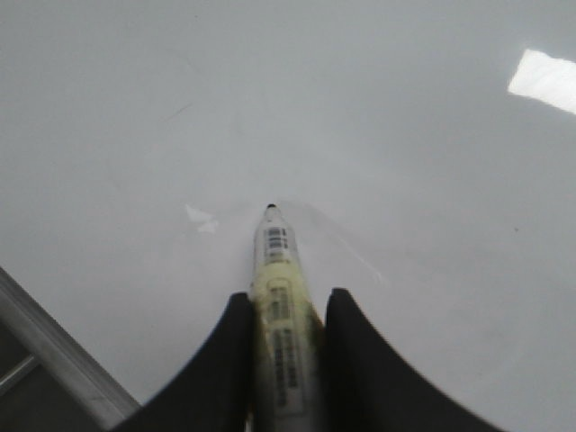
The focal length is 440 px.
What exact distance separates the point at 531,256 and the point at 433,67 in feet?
0.268

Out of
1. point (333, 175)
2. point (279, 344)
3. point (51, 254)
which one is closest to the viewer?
point (279, 344)

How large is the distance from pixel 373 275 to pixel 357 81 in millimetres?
82

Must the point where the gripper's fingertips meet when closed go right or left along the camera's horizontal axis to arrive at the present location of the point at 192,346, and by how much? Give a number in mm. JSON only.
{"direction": "left", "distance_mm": 46}

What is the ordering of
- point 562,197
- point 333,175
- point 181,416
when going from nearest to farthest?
point 181,416, point 562,197, point 333,175

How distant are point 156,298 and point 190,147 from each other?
74 mm

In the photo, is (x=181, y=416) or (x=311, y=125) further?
(x=311, y=125)

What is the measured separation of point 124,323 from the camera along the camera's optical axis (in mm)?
215

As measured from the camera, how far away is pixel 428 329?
0.168 meters

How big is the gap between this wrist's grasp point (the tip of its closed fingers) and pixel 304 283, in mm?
68

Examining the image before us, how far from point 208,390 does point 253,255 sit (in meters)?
0.125

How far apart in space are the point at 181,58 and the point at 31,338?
0.164 m

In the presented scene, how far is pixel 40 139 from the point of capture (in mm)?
249

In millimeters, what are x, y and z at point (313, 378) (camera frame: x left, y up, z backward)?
(-4, -33, -86)

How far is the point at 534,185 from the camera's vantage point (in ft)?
0.530

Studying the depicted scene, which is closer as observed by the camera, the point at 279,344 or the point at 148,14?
the point at 279,344

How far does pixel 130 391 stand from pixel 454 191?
172mm

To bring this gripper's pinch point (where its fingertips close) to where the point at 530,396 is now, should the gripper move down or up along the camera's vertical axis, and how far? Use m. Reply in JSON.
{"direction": "down", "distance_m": 0.034}

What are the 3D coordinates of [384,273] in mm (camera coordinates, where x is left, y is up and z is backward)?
(-37, -27, -176)

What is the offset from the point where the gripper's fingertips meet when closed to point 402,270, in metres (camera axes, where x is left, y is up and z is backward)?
(-0.043, 0.007, -0.057)

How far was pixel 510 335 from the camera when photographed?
0.159 metres

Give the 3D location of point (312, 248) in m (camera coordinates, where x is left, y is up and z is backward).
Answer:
(-0.009, -0.018, -0.187)

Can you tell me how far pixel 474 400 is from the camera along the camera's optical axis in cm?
16.0

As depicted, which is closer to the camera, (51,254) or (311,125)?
(311,125)

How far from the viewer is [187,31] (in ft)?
0.728

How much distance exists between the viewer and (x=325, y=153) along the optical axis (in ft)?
0.625

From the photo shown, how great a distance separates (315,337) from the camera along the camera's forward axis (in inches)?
3.61
